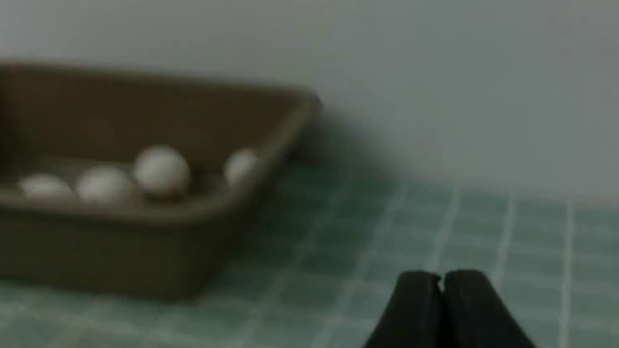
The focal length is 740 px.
2 centimetres wide hole, the table tennis ball @ (160, 168) pass or not
No.
What depth does the camera see the table tennis ball @ (160, 168) at?
58.2 centimetres.
